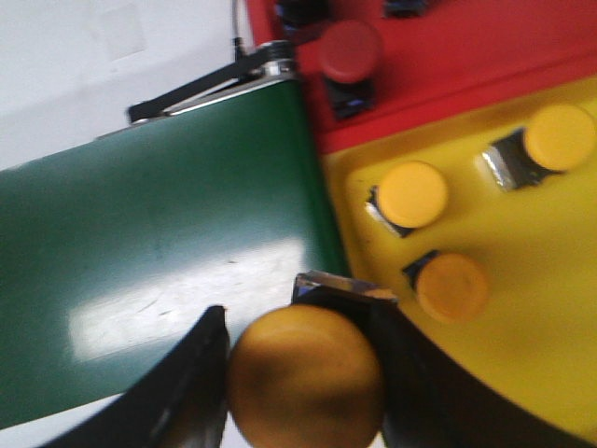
Turning the camera which way, left or right, would succeed in moving the red plastic tray at (473, 53) toward the centre of the frame?
Options: left | right
=> right
Pushed sideways the long way to the frame's border, which border does the red plastic tray at (473, 53) hit, left or right?
Options: left | right
=> left
